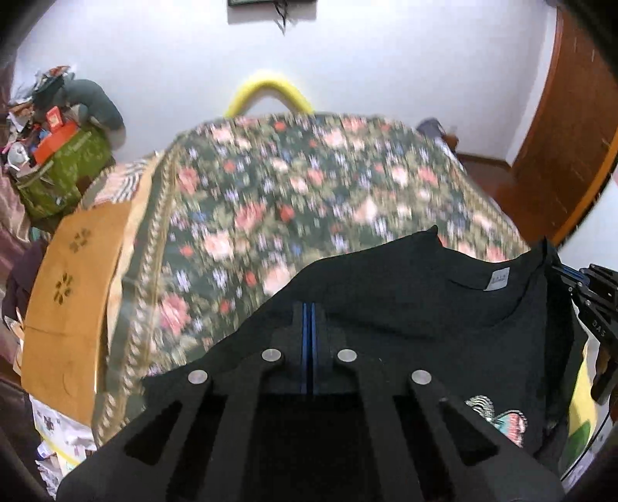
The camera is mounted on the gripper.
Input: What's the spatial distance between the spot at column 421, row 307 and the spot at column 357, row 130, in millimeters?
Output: 459 millimeters.
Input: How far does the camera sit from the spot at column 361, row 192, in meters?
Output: 0.407 meters.
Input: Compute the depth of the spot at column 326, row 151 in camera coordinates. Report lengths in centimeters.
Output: 50.0 centimeters.
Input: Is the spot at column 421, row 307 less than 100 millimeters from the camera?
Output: No.
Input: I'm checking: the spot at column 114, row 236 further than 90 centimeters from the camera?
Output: No.
